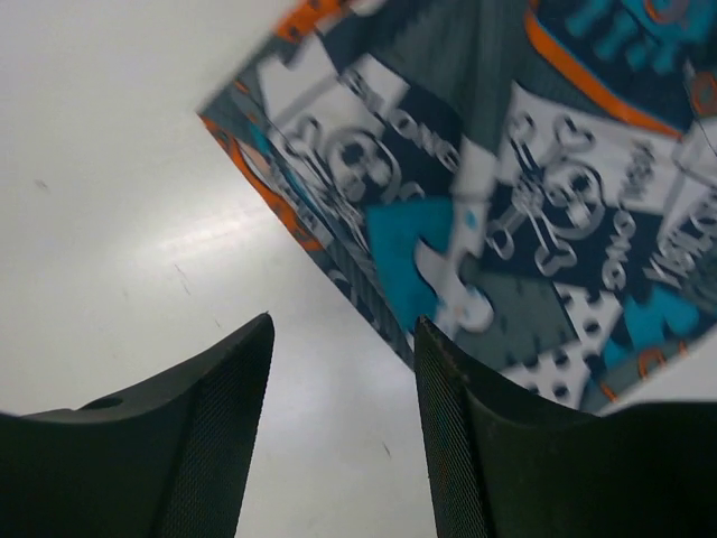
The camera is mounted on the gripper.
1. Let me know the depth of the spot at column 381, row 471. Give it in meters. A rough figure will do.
around 0.32 meters
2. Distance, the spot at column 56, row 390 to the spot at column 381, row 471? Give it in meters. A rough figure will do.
around 0.23 meters
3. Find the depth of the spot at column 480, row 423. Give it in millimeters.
around 70 millimeters
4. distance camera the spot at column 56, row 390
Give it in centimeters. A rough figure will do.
around 30 centimeters
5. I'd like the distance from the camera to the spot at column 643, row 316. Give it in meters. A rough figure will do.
around 0.30 meters
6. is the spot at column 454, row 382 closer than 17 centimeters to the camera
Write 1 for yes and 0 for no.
1
